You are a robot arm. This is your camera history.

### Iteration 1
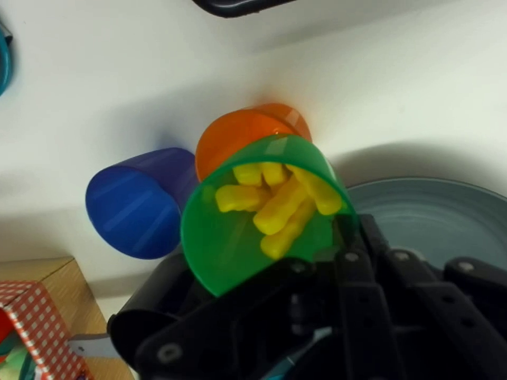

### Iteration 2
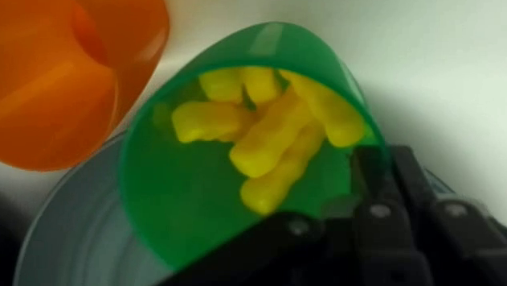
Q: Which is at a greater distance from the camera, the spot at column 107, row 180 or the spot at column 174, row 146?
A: The spot at column 107, row 180
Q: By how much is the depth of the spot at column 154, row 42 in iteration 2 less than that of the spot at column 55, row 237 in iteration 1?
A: 19.3 centimeters
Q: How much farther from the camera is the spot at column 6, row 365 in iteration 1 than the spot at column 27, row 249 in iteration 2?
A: 14.5 centimeters
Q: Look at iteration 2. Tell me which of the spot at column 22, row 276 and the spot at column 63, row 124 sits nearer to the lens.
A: The spot at column 63, row 124
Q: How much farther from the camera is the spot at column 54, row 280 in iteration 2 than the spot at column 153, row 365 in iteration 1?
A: 24.0 centimeters
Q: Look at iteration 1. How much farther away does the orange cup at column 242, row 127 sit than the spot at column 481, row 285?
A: Approximately 13.5 centimeters
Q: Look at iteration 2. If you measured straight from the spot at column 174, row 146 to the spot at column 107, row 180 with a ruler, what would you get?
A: Approximately 12.8 centimeters
